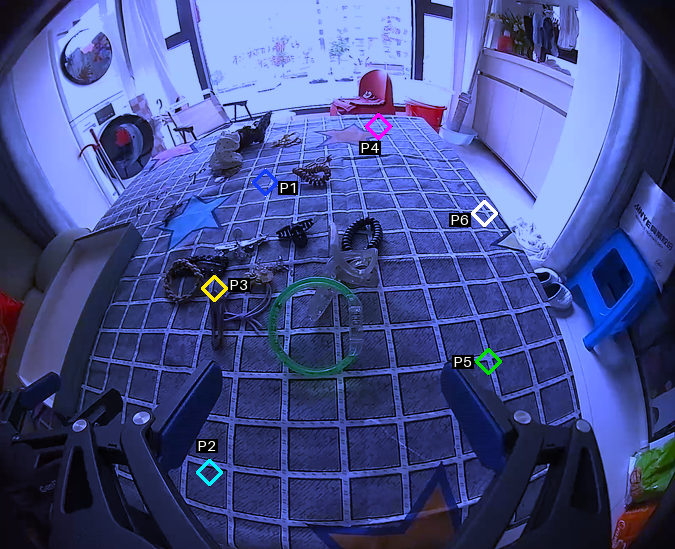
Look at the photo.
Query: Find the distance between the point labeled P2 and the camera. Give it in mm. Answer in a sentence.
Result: It's about 150 mm away.
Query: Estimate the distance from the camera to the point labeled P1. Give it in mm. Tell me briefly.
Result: About 375 mm from the camera.
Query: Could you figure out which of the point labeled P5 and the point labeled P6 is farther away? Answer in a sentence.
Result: The point labeled P6, it's more distant.
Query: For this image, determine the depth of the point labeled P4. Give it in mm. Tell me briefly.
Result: Estimated at 500 mm.
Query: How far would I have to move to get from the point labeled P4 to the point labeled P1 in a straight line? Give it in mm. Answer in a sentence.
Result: That's roughly 317 mm.
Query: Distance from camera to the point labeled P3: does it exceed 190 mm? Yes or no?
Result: yes
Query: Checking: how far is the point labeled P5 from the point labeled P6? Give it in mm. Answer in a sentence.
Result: My estimate is 215 mm.
